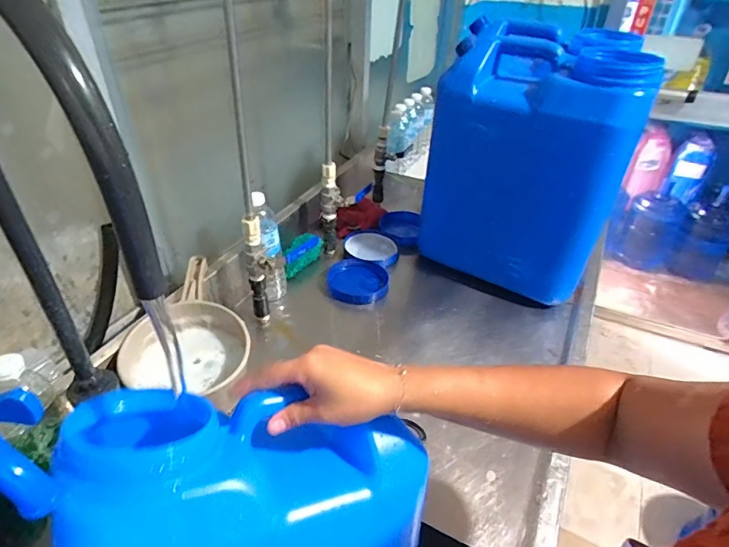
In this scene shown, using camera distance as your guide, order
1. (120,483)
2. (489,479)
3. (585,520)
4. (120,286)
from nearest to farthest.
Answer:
1. (120,483)
2. (489,479)
3. (120,286)
4. (585,520)

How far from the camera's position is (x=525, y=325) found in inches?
33.45

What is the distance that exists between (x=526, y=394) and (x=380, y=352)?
0.38 meters

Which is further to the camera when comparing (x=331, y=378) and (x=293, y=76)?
(x=293, y=76)

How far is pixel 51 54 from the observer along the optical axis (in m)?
0.22

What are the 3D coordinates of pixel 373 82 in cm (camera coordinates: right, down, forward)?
(2.1, -47.1, 116.3)

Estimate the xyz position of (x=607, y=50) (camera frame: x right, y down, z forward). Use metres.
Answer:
(0.379, -0.347, 0.747)

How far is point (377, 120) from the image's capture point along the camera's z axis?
1.22m

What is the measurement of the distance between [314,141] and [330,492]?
95.2cm

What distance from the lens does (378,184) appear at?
3.739 feet

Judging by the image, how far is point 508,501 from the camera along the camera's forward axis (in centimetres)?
57.7

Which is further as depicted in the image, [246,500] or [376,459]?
[376,459]

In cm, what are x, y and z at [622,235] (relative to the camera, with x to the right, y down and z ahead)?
(141.3, -20.2, 257.6)

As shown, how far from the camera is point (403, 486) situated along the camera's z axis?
432mm

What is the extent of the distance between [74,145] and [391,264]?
57.9 cm

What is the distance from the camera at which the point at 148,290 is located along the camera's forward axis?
0.937 ft

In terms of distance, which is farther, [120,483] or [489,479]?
[489,479]

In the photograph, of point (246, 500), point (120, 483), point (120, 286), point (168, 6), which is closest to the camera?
point (120, 483)

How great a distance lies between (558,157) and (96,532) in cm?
77.4

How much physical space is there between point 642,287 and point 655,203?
451 millimetres

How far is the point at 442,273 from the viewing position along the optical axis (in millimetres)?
938

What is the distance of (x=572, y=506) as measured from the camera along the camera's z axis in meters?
1.32

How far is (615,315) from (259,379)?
2.12 metres
